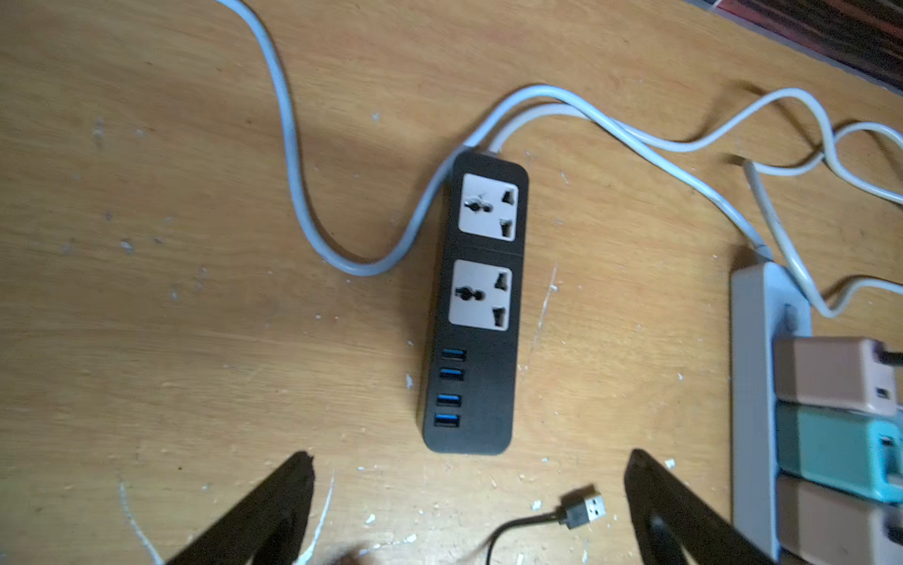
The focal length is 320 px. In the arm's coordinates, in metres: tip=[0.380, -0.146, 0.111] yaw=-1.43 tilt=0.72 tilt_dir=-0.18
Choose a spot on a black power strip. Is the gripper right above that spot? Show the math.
Black power strip: pixel (471, 366)
Going straight down, the gripper lands at: (427, 421)
Gap right in the picture ≈ 0.023 m
Gap up in the picture ≈ 0.026 m
Picture right, in the arm's axes = (cos(yaw), sin(yaw)) = (cos(-1.43), sin(-1.43)) = (0.140, -0.990)
Picture up, in the arm's axes = (-sin(yaw), cos(yaw)) = (0.990, 0.140)
Move = gap right · picture right + gap up · picture up = 0.023 · (0.140, -0.990) + 0.026 · (0.990, 0.140) = (0.029, -0.019) m
Goal = tip + move = (0.380, -0.146) + (0.029, -0.019) = (0.409, -0.165) m
Distance to move = √(0.029² + (-0.019)²) = 0.035 m
Lined up (within 0.02 m)? 0.035 ≥ 0.02, so no
